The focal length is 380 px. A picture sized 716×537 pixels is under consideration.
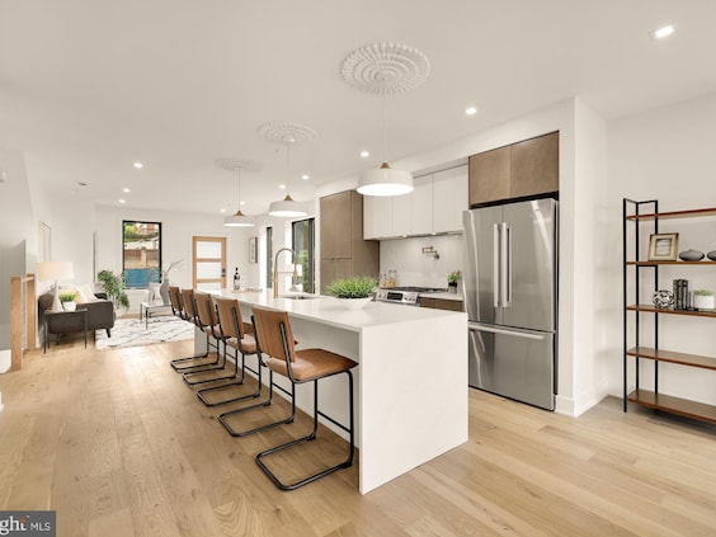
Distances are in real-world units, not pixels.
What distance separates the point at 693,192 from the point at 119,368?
6096mm

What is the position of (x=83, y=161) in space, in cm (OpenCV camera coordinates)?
(-359, -140, 517)

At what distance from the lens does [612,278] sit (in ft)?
11.4

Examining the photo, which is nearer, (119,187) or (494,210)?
(494,210)

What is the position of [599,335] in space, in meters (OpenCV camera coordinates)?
(2.23, 0.62, 3.42)

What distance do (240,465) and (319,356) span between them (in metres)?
0.81

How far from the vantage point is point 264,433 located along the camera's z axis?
2836 millimetres

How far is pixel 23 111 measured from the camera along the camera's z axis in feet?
11.5

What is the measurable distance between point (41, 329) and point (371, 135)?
5.88 meters

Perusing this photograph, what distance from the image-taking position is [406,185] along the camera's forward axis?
2638 millimetres

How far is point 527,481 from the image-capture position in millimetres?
2157

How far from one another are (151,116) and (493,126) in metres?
3.22

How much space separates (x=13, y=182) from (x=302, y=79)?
4.57m

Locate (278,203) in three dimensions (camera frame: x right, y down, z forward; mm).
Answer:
(-857, -705, 4199)

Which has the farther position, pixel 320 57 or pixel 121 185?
pixel 121 185

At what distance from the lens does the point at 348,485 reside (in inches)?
84.7

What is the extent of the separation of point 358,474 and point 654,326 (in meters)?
2.91

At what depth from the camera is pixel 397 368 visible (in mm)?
2210

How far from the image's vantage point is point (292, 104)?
3324 mm

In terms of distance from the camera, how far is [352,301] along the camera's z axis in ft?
8.84

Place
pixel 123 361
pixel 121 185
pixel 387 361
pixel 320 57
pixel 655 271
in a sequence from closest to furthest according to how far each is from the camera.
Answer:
1. pixel 387 361
2. pixel 320 57
3. pixel 655 271
4. pixel 123 361
5. pixel 121 185

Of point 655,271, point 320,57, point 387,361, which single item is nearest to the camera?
point 387,361

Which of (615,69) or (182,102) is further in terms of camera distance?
(182,102)
